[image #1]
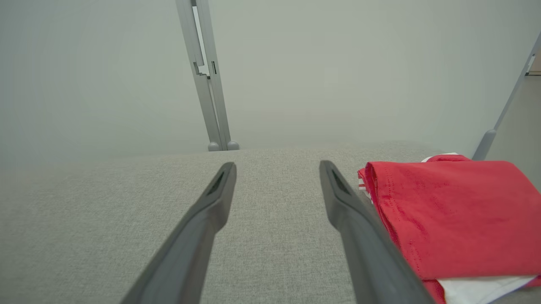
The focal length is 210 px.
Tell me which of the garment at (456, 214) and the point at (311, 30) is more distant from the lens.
point at (311, 30)

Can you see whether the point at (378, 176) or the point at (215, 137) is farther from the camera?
point at (215, 137)

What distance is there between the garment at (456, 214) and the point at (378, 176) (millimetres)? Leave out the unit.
83

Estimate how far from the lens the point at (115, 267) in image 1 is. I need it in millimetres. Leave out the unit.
215

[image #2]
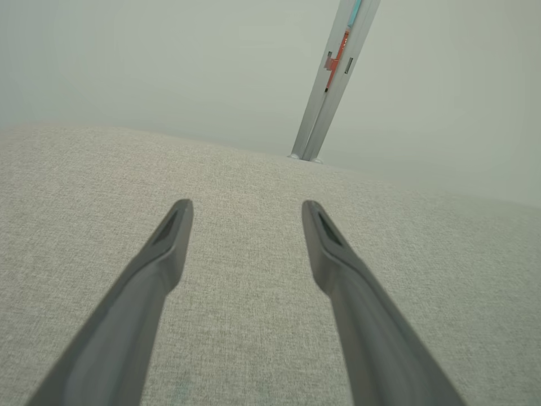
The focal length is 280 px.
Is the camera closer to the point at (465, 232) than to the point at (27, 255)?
No.

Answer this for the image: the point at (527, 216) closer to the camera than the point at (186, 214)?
No.

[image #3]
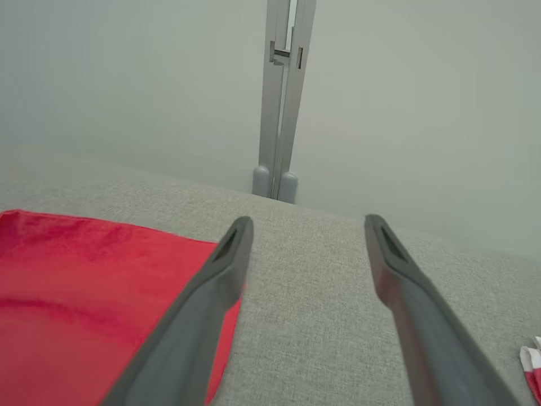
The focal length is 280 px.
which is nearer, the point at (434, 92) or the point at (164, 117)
point at (434, 92)

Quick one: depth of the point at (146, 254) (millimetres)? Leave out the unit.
265

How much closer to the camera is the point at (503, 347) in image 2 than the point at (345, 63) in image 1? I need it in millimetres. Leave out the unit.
375

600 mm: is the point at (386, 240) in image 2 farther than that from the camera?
No.

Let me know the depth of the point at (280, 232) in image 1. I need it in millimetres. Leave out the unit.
245

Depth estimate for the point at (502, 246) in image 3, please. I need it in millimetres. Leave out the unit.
622

